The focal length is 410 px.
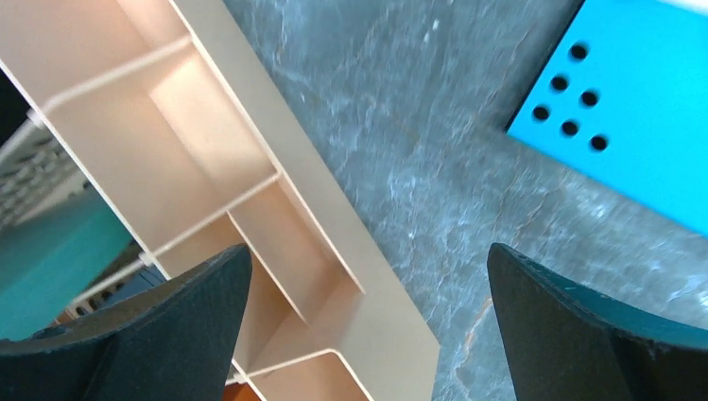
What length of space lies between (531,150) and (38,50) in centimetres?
24.7

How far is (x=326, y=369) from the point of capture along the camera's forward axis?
26.0cm

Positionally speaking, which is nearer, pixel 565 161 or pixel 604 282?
pixel 565 161

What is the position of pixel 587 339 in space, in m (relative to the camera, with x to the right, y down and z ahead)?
(0.046, 0.027, 0.078)

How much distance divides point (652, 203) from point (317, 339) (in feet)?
0.573

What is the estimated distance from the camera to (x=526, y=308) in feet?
0.356

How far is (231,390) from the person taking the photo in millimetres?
277

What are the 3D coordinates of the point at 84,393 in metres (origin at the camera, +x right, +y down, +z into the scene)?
(-0.042, 0.030, 0.065)

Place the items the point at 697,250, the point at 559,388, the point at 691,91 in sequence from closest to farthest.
1. the point at 559,388
2. the point at 691,91
3. the point at 697,250

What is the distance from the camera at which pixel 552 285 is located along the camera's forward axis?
9.9 cm

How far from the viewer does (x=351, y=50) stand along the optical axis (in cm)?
22.2

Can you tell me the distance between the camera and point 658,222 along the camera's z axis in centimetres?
20.5

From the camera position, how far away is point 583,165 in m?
0.188

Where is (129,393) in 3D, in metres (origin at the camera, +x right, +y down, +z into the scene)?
(-0.041, 0.036, 0.076)

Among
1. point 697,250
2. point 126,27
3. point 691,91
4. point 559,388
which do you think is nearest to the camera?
point 559,388

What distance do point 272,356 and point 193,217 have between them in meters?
0.087

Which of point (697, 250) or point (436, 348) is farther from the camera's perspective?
point (436, 348)

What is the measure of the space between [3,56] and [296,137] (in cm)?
13.4

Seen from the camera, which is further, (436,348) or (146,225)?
(436,348)

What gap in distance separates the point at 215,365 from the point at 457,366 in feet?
0.703

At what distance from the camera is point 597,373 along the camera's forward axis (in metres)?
0.074

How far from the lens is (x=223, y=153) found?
24.4 cm
